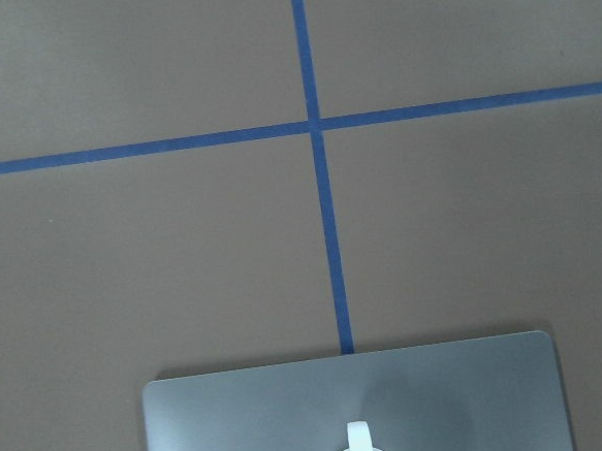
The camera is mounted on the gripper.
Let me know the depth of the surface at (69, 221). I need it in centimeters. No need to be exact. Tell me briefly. Approximately 39 centimetres.
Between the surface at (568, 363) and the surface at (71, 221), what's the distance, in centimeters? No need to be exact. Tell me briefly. ~40 centimetres
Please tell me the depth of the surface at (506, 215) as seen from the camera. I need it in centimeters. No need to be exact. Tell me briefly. Looks like 38 centimetres.
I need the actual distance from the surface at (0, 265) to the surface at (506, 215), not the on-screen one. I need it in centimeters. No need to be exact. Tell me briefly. About 41 centimetres, straight-line.
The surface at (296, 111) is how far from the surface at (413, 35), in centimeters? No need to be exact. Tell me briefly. ~12 centimetres
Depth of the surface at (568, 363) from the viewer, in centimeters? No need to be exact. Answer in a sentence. The camera is 36 centimetres from the surface at (568, 363).
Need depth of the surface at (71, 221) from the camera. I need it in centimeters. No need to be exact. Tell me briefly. 39 centimetres or so.
